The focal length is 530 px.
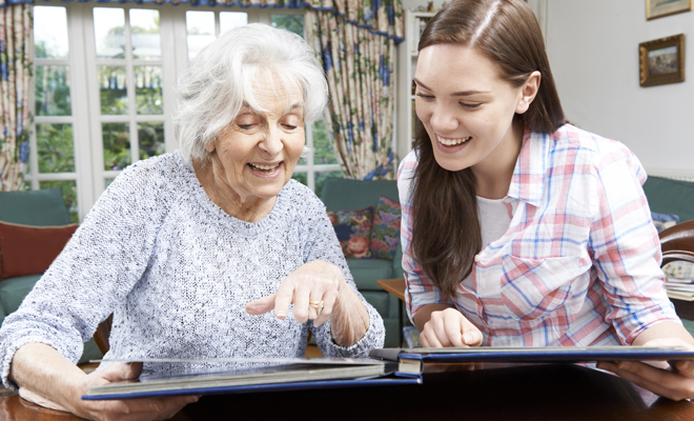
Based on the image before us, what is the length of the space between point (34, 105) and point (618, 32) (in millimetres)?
4222

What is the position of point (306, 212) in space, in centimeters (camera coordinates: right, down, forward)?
(-9, 0, 112)

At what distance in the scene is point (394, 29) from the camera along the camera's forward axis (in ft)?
14.9

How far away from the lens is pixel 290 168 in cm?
100

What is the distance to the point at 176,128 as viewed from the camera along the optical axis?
105cm

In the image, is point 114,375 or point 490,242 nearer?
point 114,375

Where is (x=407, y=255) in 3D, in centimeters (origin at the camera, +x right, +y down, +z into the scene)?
(13, 10, 117)

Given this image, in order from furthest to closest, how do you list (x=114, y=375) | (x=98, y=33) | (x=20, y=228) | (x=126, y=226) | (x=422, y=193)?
(x=98, y=33)
(x=20, y=228)
(x=422, y=193)
(x=126, y=226)
(x=114, y=375)

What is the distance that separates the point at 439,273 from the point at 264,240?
363mm

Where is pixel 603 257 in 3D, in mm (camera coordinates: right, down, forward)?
(459, 84, 956)

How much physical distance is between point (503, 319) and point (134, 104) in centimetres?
391

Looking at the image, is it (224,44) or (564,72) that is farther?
(564,72)

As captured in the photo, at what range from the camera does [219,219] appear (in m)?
1.03

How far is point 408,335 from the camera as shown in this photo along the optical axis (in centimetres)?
229

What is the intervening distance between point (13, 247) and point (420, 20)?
11.3 feet

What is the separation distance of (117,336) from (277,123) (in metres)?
0.51

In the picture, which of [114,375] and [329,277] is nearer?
[114,375]

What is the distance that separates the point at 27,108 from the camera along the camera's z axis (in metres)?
3.89

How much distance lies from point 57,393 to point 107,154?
395 cm

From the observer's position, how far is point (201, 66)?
96 cm

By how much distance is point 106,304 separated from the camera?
92cm

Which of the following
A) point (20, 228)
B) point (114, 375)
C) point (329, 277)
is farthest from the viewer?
point (20, 228)

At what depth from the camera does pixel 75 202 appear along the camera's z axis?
14.0ft
